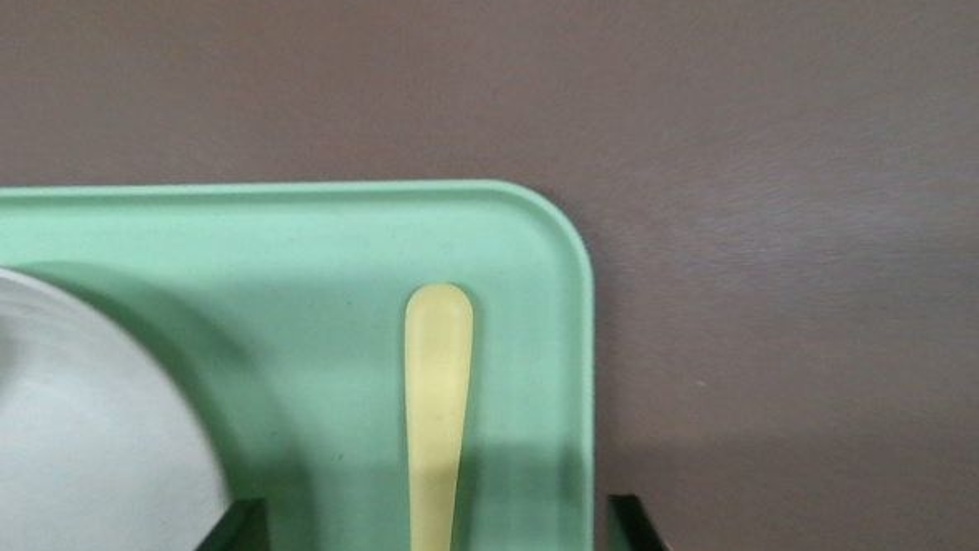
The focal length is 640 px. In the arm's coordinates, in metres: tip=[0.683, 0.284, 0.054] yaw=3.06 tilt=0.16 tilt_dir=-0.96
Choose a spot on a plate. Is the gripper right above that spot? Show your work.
Plate: pixel (85, 480)
Going straight down, the gripper lands at: (461, 462)
Offset right in the picture ≈ -0.134 m
Offset up in the picture ≈ -0.008 m
Picture right, in the arm's axes = (cos(yaw), sin(yaw)) = (cos(3.06), sin(3.06)) = (-0.997, 0.082)
Picture up, in the arm's axes = (-sin(yaw), cos(yaw)) = (-0.082, -0.997)
Move = offset right × picture right + offset up × picture up = -0.134 × (-0.997, 0.082) + (-0.008) × (-0.082, -0.997) = (0.134, -0.003) m
Target = tip + move = (0.683, 0.284) + (0.134, -0.003) = (0.817, 0.281) m
Distance to move = √(0.134² + (-0.003)²) = 0.134 m
Lined up (within 0.02 m)? 0.134 ≥ 0.02, so no
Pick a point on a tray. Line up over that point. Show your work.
Tray: pixel (265, 293)
Going straight down, the gripper lands at: (461, 462)
Offset right in the picture ≈ -0.068 m
Offset up in the picture ≈ 0.057 m
Picture right, in the arm's axes = (cos(yaw), sin(yaw)) = (cos(3.06), sin(3.06)) = (-0.997, 0.082)
Picture up, in the arm's axes = (-sin(yaw), cos(yaw)) = (-0.082, -0.997)
Move = offset right × picture right + offset up × picture up = -0.068 × (-0.997, 0.082) + 0.057 × (-0.082, -0.997) = (0.063, -0.062) m
Target = tip + move = (0.683, 0.284) + (0.063, -0.062) = (0.746, 0.222) m
Distance to move = √(0.063² + (-0.062)²) = 0.088 m
Lined up before moving (within 0.02 m)? 0.088 ≥ 0.02, so no
